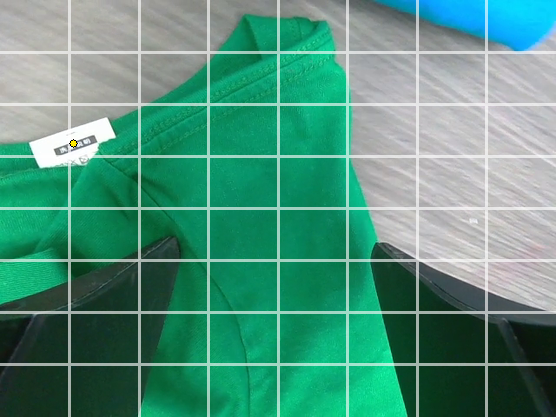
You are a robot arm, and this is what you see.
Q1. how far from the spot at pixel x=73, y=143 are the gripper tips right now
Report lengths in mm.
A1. 93 mm

